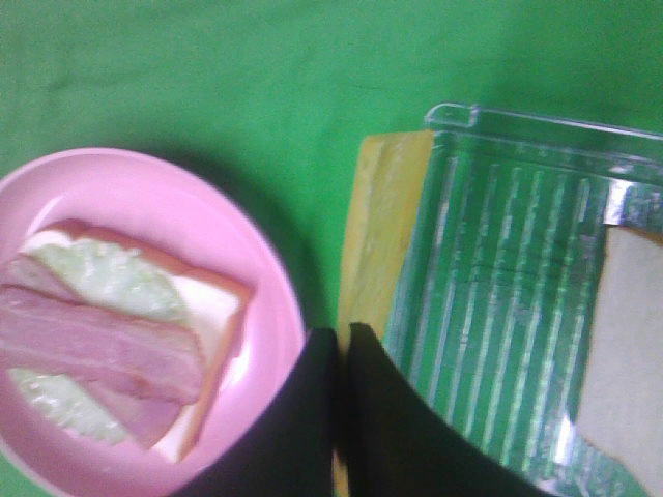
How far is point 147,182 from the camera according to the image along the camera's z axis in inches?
11.42

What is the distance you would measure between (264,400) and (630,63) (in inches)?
10.18

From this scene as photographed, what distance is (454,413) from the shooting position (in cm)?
28.6

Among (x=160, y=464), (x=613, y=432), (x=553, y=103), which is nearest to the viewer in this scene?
(x=613, y=432)

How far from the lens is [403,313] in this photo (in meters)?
0.285

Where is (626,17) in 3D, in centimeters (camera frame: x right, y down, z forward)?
(14.4, -10.4, 25.5)

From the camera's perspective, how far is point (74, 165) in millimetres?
281

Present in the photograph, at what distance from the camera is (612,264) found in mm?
256

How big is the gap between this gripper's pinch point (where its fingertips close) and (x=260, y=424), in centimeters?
4.3

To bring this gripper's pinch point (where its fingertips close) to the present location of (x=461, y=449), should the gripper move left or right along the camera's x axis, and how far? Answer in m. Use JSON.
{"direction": "right", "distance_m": 0.017}

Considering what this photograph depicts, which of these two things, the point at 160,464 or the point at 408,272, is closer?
the point at 408,272

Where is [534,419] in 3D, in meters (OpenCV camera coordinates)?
(0.108, 0.102, 0.280)

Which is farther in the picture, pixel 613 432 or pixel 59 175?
pixel 59 175

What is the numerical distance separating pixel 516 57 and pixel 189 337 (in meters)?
0.224

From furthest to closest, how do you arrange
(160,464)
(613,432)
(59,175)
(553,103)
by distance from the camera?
(160,464) → (59,175) → (553,103) → (613,432)

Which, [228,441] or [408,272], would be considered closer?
[408,272]

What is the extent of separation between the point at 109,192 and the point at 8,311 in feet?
0.274

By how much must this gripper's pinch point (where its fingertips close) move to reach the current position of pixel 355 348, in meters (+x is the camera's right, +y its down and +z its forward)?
(0.005, -0.008, -0.016)

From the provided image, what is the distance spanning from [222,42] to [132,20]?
0.174ft

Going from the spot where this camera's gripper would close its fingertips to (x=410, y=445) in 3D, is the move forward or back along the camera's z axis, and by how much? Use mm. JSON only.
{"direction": "back", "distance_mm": 49}

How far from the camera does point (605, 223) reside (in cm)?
26.6

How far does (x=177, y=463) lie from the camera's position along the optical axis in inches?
12.10

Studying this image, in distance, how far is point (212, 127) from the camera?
291 millimetres

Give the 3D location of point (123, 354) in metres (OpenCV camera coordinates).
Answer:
(-0.111, 0.066, 0.279)

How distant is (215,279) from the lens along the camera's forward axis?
28.7 centimetres

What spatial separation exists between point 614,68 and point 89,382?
1.043ft

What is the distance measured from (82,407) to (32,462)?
5.0cm
